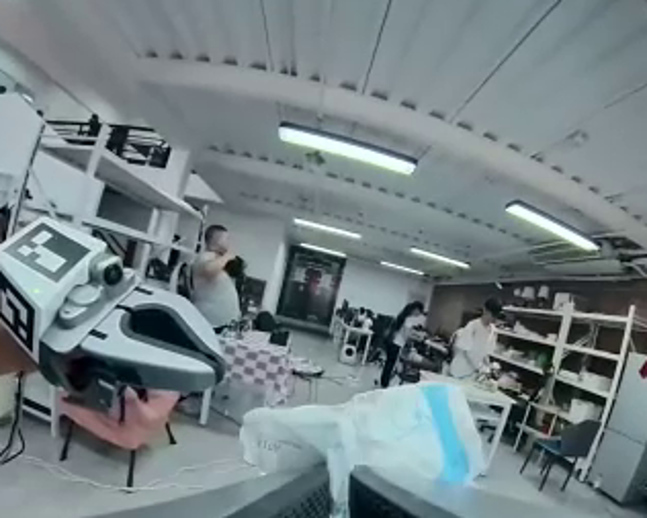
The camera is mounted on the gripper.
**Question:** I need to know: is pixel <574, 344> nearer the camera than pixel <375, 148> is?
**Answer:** no

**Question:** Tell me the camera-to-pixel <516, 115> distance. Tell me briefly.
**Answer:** 193 cm or so.

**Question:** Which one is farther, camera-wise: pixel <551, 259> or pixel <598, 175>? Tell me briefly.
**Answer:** Farther: pixel <551, 259>

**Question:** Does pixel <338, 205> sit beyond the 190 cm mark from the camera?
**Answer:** yes

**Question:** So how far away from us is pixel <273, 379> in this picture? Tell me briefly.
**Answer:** Roughly 223 cm.

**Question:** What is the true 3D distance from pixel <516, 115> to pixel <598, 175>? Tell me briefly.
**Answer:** Looks like 99 cm.

